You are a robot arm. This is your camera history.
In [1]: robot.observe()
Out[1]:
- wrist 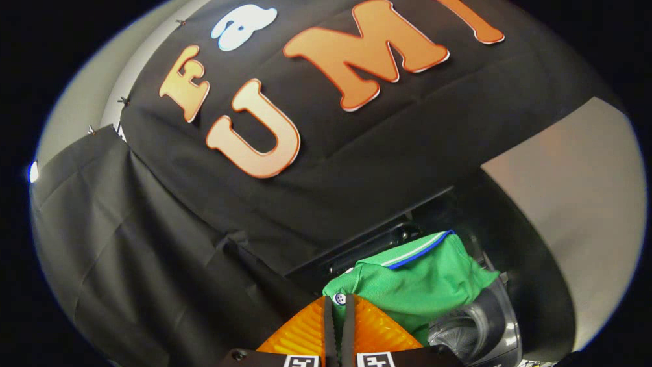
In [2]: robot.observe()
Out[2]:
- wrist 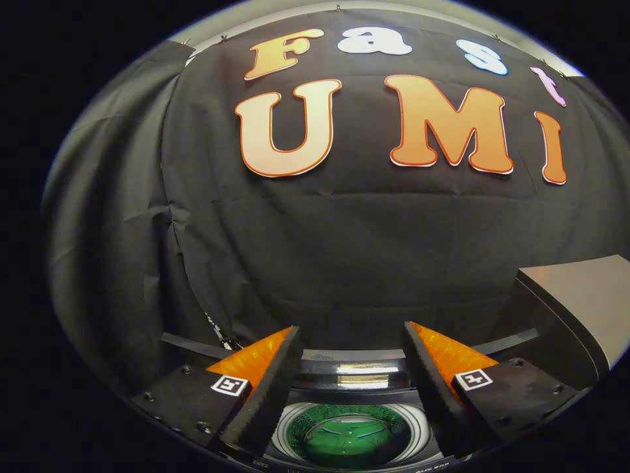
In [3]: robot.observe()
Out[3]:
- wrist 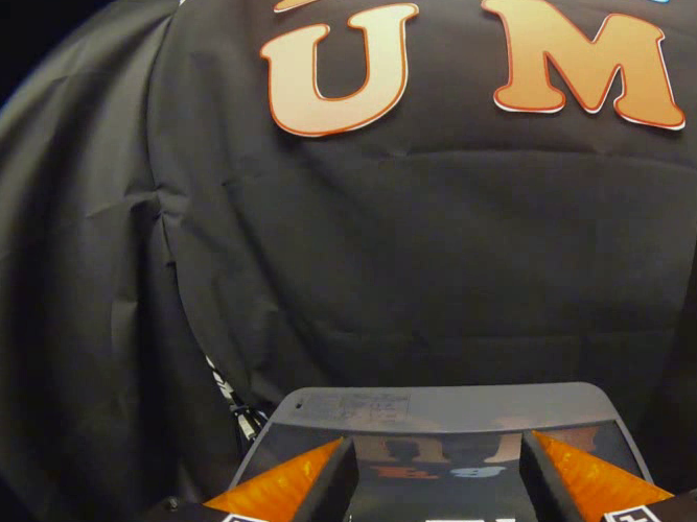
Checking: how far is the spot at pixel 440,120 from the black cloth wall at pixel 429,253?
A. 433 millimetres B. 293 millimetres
B
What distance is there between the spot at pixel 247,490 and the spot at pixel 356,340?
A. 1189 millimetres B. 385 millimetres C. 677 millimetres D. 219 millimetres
C
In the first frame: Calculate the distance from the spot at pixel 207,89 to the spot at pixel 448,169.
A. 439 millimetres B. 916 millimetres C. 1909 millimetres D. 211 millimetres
B
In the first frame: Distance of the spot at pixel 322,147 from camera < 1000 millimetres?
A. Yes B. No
A
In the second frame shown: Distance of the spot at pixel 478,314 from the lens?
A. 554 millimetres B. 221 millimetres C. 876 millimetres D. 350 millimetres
A
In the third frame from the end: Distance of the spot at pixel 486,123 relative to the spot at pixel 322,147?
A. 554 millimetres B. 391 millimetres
A
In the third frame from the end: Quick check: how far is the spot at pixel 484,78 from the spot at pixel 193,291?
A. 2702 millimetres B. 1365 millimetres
B
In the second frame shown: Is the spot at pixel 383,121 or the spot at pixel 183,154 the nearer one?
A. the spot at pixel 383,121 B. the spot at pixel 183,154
A
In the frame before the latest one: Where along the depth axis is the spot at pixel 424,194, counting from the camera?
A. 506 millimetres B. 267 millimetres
A
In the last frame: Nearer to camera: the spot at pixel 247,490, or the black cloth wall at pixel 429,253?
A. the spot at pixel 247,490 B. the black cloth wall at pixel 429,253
A
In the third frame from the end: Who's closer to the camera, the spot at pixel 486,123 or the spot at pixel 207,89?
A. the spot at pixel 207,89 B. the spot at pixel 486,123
B
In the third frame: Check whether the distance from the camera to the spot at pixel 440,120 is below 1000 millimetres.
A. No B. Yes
B
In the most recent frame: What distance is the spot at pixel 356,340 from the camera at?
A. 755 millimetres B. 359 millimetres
A
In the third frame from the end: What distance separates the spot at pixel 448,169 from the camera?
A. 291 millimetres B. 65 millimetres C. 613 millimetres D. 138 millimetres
C
